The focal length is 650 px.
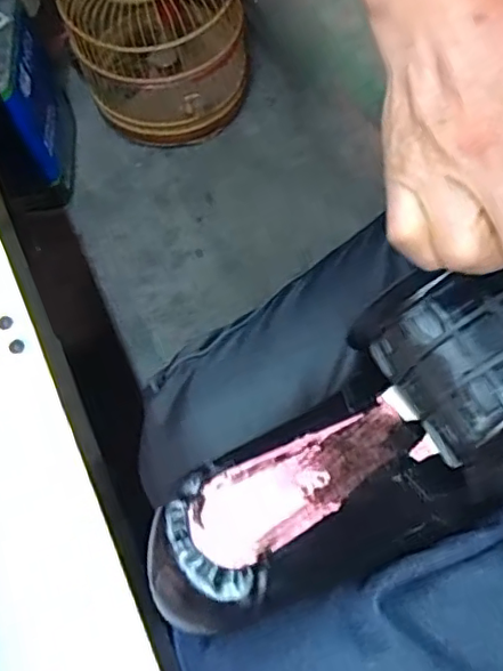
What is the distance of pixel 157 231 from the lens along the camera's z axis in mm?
1331

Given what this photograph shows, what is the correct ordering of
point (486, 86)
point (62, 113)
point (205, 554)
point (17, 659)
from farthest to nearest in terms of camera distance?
point (62, 113) → point (17, 659) → point (205, 554) → point (486, 86)

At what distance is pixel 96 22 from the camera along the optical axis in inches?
44.94

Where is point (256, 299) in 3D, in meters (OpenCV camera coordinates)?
(0.010, -0.075, 1.264)

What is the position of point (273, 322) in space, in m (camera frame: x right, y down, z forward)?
(0.014, -0.010, 0.421)

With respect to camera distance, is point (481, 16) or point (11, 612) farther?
point (11, 612)

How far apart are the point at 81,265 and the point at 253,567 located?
3.567 feet

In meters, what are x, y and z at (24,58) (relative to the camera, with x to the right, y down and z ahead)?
(-0.398, -0.487, 1.092)

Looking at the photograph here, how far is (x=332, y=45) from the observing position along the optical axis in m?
1.439

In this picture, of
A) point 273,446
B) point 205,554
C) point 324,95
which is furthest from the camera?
point 324,95

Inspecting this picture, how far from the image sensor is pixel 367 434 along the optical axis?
32.4cm

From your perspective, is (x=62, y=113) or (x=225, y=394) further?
(x=62, y=113)

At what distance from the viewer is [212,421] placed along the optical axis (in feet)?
1.251

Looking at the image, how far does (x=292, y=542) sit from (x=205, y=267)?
3.381 ft

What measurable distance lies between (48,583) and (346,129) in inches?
45.25

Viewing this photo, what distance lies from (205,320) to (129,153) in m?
0.423

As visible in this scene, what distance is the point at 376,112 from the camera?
4.403 ft

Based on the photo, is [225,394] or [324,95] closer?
[225,394]

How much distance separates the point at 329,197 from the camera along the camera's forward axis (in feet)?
4.225

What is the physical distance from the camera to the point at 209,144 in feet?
4.510

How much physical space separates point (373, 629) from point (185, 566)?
9.3 cm

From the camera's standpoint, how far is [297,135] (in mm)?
1351

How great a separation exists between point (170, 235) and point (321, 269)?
93.6cm
